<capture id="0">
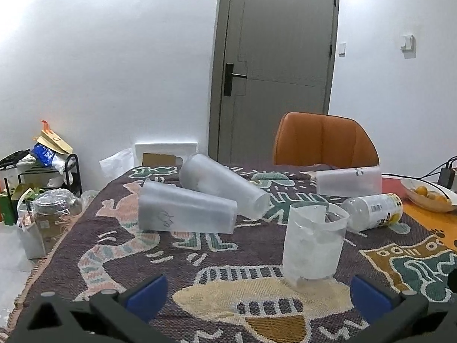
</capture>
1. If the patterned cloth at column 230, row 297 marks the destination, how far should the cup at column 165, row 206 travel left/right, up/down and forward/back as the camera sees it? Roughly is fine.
right: 10 centimeters; down: 11 centimeters; back: 8 centimeters
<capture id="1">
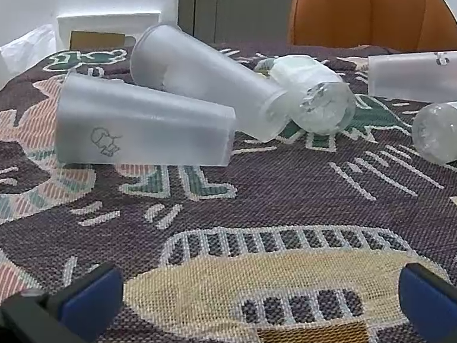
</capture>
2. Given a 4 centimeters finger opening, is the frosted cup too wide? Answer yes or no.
yes
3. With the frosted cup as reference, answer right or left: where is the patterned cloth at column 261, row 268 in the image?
right
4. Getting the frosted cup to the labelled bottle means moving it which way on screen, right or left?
right
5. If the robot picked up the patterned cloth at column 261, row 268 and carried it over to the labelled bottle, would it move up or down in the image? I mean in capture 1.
up
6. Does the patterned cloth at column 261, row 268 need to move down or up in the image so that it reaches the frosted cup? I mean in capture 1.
up
